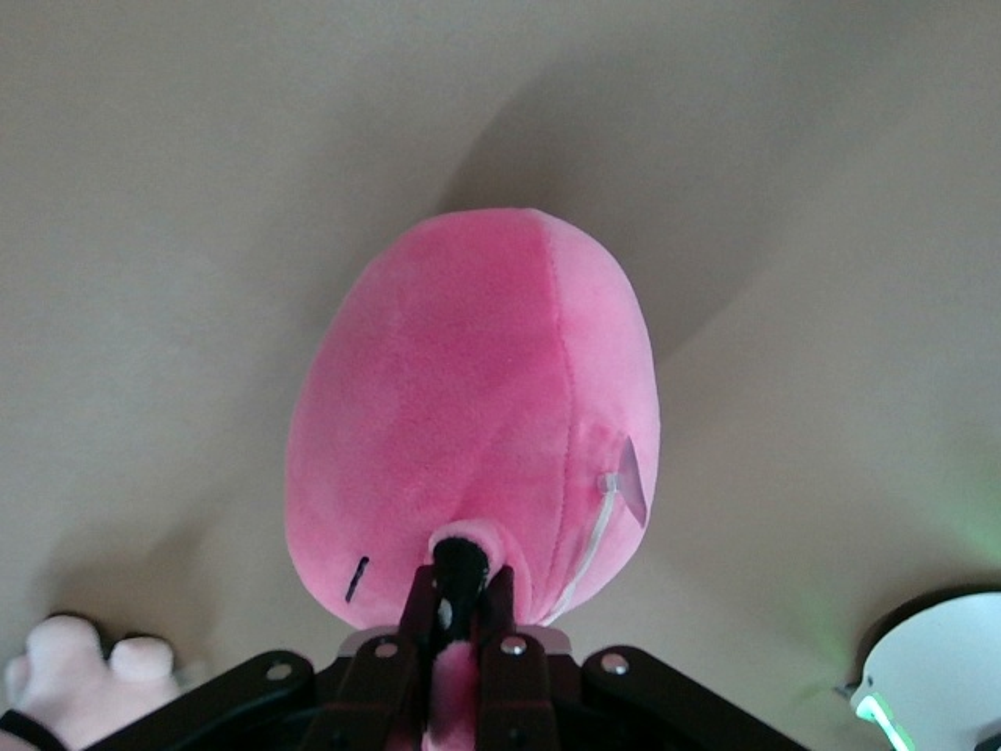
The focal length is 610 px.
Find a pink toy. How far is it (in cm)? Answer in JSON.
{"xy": [477, 407], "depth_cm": 16.4}
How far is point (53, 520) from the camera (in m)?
0.391
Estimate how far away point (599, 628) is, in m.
0.472
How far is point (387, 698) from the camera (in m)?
0.099
